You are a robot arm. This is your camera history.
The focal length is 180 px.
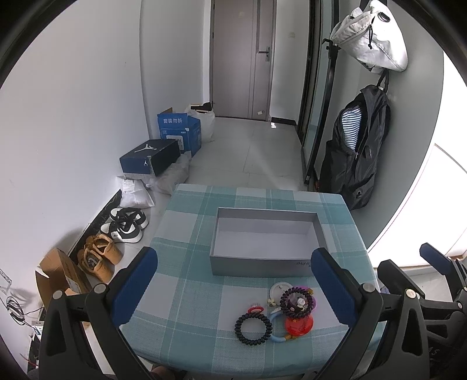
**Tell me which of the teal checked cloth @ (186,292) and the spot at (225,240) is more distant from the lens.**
The spot at (225,240)

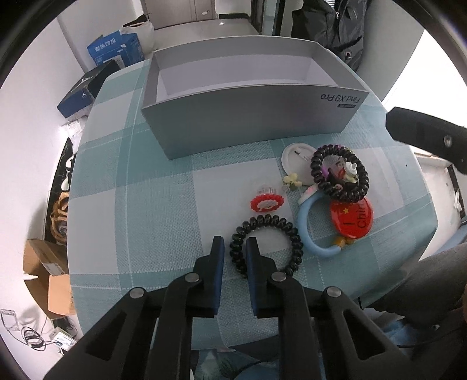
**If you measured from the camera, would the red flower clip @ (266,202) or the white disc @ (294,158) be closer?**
The red flower clip

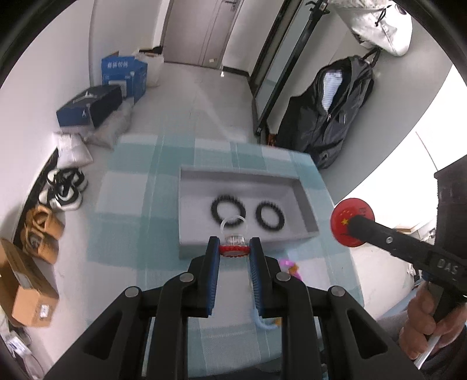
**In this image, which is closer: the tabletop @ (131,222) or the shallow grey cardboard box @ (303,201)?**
The tabletop

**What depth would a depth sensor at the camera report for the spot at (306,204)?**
25.3 cm

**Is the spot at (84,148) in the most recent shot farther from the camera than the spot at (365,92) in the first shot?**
Yes

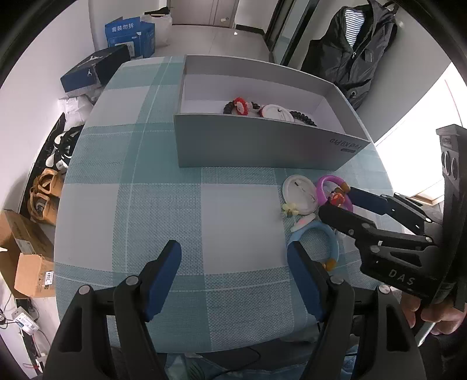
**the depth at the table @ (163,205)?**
13.9 cm

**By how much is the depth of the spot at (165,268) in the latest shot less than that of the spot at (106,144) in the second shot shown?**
6.9 cm

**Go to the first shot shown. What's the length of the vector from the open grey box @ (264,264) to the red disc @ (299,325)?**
11.0 cm

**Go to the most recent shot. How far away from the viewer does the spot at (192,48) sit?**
104.0 cm

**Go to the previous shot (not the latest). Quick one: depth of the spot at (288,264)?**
24.1 cm

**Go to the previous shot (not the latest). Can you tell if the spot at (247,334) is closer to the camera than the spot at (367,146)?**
Yes

